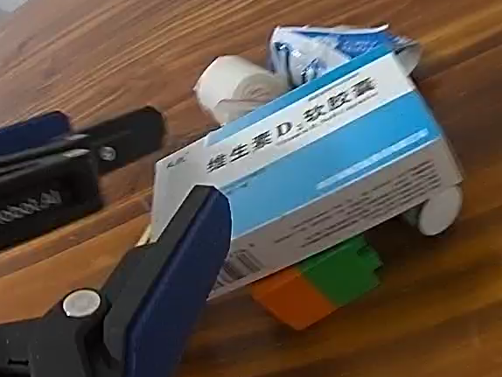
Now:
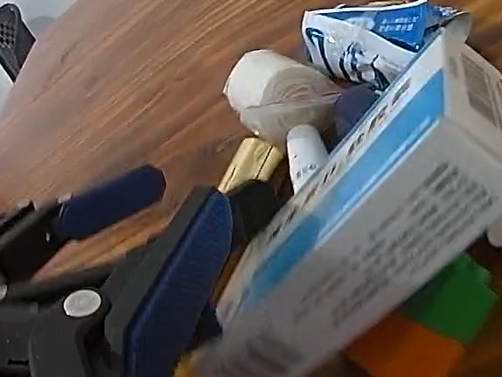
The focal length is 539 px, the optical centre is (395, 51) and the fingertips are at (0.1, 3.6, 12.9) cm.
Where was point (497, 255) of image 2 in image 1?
[426, 242]
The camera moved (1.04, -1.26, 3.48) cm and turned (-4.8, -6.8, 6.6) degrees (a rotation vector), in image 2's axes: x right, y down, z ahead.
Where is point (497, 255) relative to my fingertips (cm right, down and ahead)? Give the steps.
In image 1: (426, 242)
Lens distortion: noticeable, but triangulation still works here
Corrected for the turn = (426, 242) rotated by (4.8, 6.8, -6.6) degrees = (508, 187)
Shift in y = 187 − 255 = -68 px
Pixels from centre = 187 − 51 = 136 px
Depth = (focal length × move down − pixels from centre × move ahead) / shift = (539 × (-1.26) − 136 × 3.48) / (-68) = (-679.14 − 473.28) / (-68) = -1152.42 / (-68) = 16.9 cm
Right of the camera ≈ 3.4 cm
Down from the camera ≈ 6.8 cm
Offset = (right, down, depth) − fingertips = (3.4, 6.8, 16.9) − (0.1, 3.6, 12.9) = (3.3, 3.2, 4.0) cm
If I closed now, would that point be between the fingertips? no
